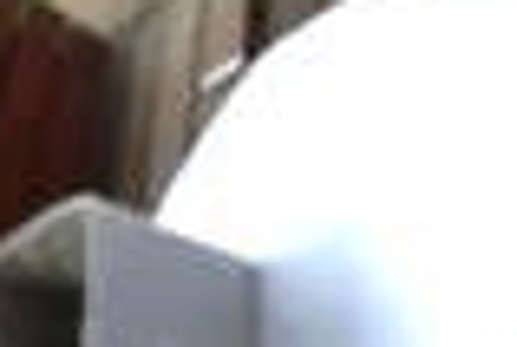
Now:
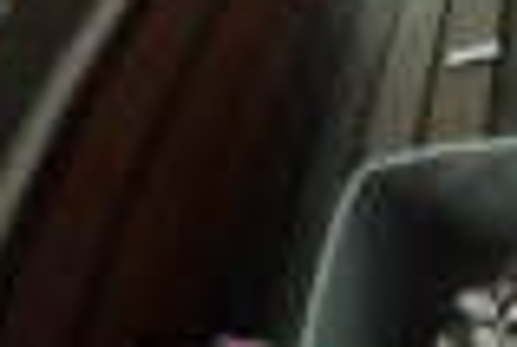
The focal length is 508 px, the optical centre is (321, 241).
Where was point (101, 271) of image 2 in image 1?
out of view
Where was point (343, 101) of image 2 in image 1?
[129, 151]
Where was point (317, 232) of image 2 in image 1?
hidden
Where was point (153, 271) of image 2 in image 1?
out of view
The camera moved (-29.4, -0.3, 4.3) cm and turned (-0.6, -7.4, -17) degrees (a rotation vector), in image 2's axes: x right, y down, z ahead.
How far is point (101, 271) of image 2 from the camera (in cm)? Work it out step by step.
Match in image 1: out of view, so can't triangulate
Depth by eye ≈ 95.5 cm
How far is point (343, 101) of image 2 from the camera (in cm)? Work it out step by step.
Match in image 1: (129, 151)
Lens distortion: too large to triangulate
Depth by eye ≈ 124.9 cm
